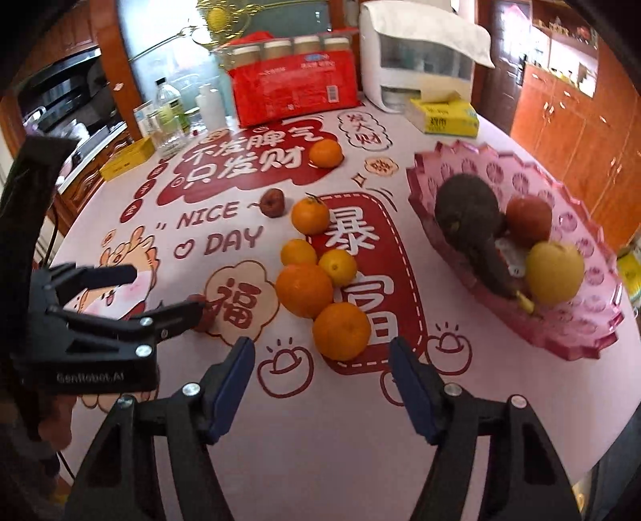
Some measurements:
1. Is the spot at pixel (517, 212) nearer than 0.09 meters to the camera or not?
Nope.
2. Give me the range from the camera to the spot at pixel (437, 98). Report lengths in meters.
The depth is 0.354 meters.
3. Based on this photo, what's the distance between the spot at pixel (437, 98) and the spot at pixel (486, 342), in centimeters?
About 45.9 centimeters.
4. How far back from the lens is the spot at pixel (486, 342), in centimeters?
It's roughly 17.0 centimeters from the lens.
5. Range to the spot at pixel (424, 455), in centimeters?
About 12.9 centimeters.
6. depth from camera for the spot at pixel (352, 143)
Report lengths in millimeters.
Roughly 369 millimeters.
